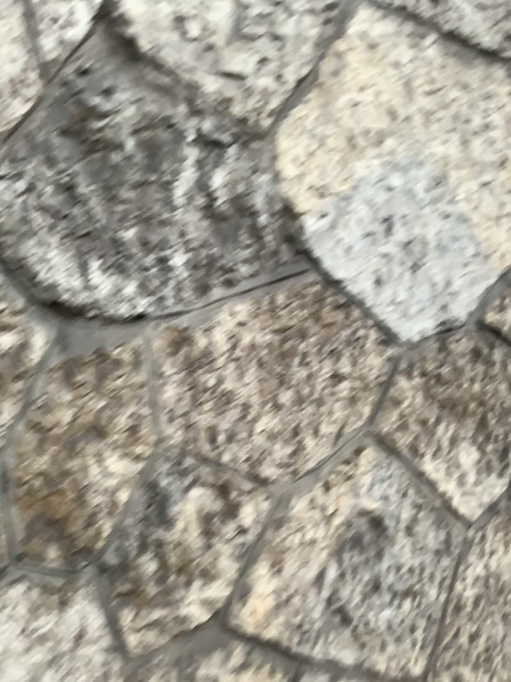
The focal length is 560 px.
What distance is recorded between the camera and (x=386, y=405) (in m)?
1.08

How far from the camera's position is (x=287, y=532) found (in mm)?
1047

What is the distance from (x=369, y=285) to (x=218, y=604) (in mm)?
652

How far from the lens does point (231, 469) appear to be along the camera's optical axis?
1004 mm

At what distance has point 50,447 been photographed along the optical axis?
3.03ft

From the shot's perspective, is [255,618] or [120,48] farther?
[255,618]

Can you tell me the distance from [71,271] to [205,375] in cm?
28

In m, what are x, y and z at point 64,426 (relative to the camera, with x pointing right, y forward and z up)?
(-0.31, 0.93, -0.15)

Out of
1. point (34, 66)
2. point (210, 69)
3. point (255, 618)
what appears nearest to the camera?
point (34, 66)

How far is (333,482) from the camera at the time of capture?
106cm

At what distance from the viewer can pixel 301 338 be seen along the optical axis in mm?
1026

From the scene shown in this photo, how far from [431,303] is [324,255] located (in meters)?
0.24

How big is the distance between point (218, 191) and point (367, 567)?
0.77 meters

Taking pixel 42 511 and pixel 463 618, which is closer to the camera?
pixel 42 511

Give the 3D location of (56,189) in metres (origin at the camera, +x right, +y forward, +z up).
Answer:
(-0.32, 0.90, 0.23)

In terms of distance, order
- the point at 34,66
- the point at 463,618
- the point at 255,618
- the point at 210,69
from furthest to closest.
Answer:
the point at 463,618 → the point at 255,618 → the point at 210,69 → the point at 34,66

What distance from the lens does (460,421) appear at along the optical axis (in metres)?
1.13

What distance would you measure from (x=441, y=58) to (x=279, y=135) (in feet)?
1.19

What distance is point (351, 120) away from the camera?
102 cm

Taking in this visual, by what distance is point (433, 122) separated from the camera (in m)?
1.07

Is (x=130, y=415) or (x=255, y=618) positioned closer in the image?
(x=130, y=415)

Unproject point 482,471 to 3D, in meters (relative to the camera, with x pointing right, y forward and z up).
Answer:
(0.47, 1.16, -0.29)

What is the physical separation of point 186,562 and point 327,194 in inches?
27.9
